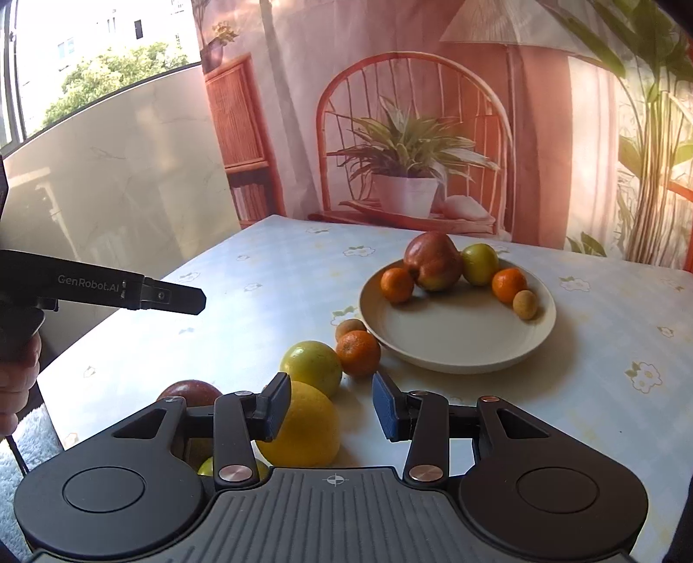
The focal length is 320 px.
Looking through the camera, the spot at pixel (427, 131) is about 51.1cm away.
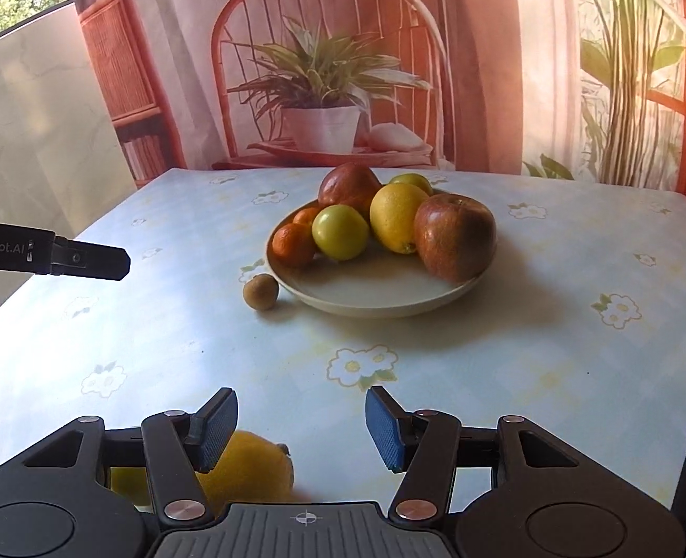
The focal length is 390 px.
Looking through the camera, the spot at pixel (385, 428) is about 10.5cm away.
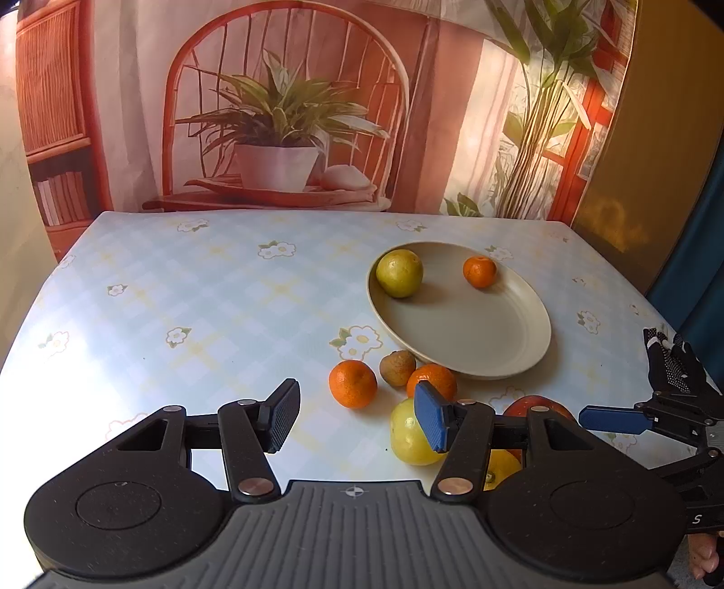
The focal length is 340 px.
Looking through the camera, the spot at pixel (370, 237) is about 43.9cm away.
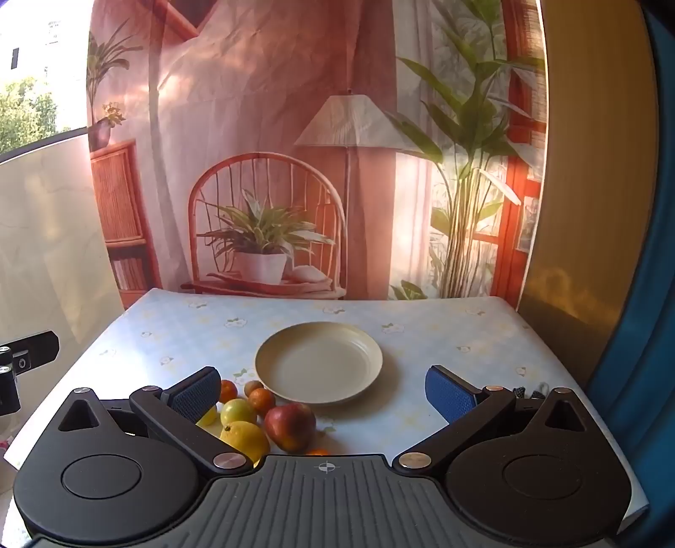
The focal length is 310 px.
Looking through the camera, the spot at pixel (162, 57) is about 53.4cm away.
